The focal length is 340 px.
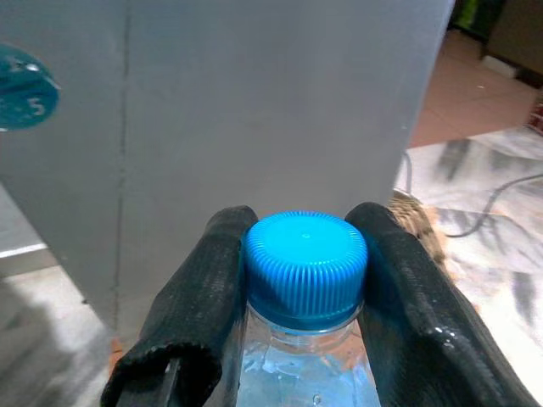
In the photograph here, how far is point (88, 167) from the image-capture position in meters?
0.301

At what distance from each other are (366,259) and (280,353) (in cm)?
3.1

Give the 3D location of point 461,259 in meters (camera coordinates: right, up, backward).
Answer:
(0.540, -0.173, -0.972)

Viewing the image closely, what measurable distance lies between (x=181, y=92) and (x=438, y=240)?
474 mm

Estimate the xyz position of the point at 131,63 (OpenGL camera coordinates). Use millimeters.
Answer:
(-104, 100, -254)

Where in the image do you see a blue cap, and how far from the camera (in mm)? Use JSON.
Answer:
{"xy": [305, 266], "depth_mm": 69}

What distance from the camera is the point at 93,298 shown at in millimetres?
422

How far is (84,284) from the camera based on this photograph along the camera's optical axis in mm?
401

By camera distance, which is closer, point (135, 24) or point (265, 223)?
point (265, 223)

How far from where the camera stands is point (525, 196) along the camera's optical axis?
3.797 ft

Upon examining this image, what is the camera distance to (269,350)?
8.3cm

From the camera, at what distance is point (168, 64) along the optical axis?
0.263 meters

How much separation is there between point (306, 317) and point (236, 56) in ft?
0.818

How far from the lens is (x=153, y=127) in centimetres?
29.4

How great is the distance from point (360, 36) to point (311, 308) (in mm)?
291

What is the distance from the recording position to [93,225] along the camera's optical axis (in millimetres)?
346

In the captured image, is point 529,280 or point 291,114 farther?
point 529,280

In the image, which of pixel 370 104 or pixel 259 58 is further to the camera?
pixel 370 104
